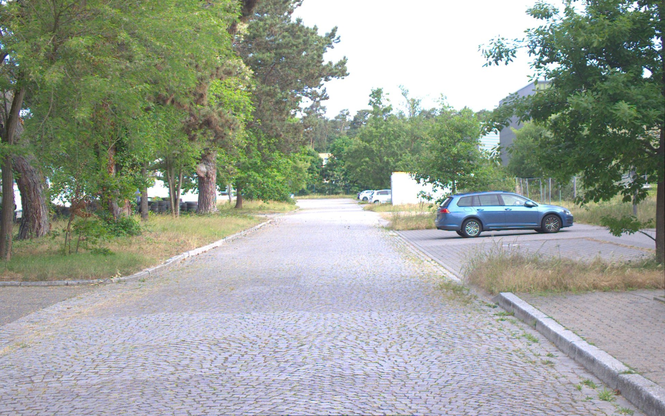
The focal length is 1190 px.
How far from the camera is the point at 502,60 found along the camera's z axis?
18.6m

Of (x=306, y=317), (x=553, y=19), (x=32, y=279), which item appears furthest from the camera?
(x=32, y=279)

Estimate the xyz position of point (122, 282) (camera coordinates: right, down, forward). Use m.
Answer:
(-3.81, 1.43, 21.70)

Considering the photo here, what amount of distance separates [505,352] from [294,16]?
50.9m

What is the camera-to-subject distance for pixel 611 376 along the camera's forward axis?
982 cm

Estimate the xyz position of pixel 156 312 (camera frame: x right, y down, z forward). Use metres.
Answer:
(-2.27, 1.40, 15.52)

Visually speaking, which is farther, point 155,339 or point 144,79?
point 144,79

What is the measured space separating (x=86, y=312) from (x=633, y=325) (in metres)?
7.48

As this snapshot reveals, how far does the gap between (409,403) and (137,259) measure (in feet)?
52.6

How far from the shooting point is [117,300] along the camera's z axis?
59.5 ft

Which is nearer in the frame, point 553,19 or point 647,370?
point 647,370

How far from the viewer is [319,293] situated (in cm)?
1774

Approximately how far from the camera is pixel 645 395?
8.69m

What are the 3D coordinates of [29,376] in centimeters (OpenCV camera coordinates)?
(-262, 149, 1033)

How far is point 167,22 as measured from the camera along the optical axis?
19703mm

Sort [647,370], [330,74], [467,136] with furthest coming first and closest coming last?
[330,74] > [467,136] > [647,370]

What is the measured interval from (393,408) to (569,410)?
50.5 inches

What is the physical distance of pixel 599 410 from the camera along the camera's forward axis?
28.4 ft

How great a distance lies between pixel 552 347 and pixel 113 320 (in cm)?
550

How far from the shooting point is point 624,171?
63.0ft

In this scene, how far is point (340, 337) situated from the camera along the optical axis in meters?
12.5

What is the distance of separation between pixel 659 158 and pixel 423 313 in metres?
5.67

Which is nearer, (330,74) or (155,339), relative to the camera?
(155,339)
